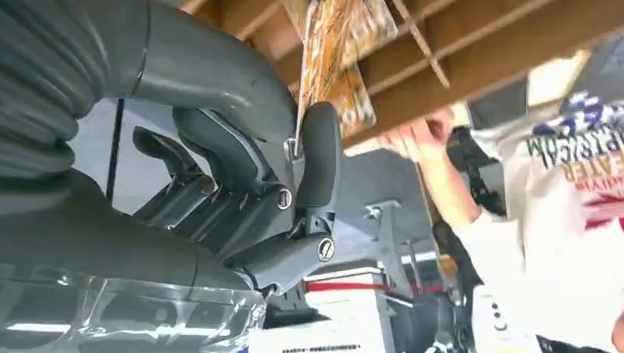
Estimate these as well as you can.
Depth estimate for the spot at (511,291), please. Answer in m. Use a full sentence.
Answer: The z-distance from the camera to the spot at (511,291) is 0.709 meters.
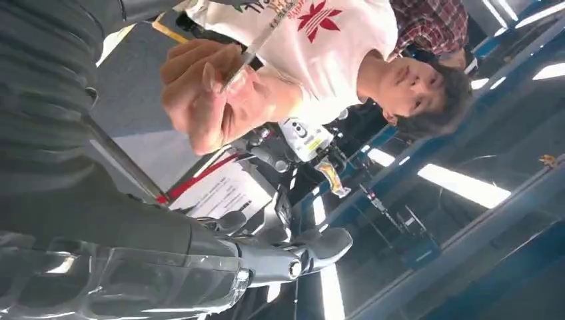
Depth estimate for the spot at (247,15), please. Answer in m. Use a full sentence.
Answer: The z-distance from the camera to the spot at (247,15) is 0.802 meters.
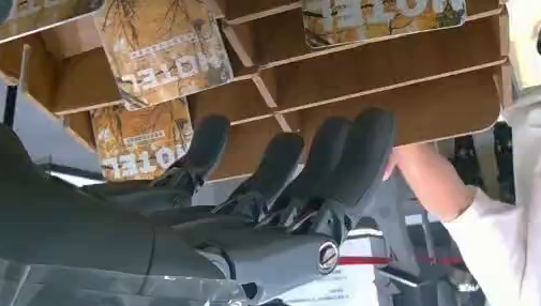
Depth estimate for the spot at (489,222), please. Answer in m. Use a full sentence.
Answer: The z-distance from the camera to the spot at (489,222) is 0.722 meters.
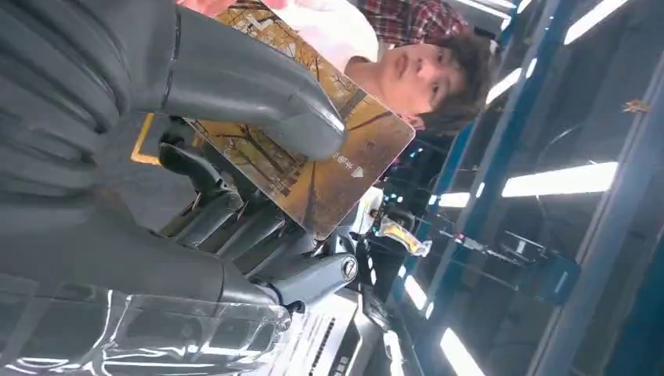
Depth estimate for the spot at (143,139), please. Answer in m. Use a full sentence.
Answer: The z-distance from the camera to the spot at (143,139) is 1.896 meters.
